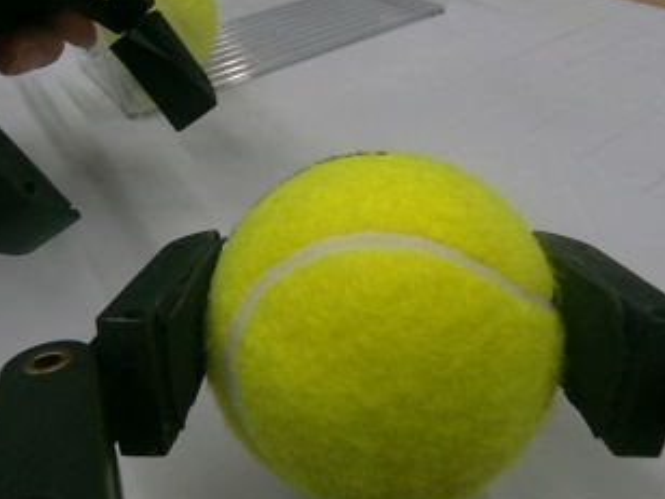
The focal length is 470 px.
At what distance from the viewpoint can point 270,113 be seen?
0.829ft

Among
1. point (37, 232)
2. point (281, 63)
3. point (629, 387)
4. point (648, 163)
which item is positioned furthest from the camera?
point (281, 63)

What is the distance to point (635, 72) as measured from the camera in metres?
0.274

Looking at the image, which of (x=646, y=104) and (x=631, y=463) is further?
(x=646, y=104)

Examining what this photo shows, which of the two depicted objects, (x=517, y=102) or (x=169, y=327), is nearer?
(x=169, y=327)

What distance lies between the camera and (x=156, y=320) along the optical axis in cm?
6.3

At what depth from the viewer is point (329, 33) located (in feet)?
1.074

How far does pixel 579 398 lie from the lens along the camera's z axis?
0.073 meters

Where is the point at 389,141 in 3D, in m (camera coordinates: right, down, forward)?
(0.028, -0.053, 0.230)

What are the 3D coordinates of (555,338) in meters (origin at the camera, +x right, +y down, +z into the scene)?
(0.031, 0.012, 0.065)

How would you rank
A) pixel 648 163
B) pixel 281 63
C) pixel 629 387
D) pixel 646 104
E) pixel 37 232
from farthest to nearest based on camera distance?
pixel 281 63, pixel 646 104, pixel 648 163, pixel 37 232, pixel 629 387

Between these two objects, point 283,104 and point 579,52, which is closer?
point 283,104

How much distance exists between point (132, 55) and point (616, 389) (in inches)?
7.35

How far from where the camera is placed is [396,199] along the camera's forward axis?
0.060m

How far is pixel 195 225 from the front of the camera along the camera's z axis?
0.190 metres

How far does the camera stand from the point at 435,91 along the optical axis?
0.264 m

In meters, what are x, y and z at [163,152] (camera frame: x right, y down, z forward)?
(-0.082, -0.047, 0.229)

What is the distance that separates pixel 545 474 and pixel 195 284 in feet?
0.335

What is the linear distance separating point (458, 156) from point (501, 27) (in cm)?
17.0

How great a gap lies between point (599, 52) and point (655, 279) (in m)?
0.199

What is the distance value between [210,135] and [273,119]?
1.32 inches

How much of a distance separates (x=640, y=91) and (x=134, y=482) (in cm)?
29.9

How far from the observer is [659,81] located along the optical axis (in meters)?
0.265
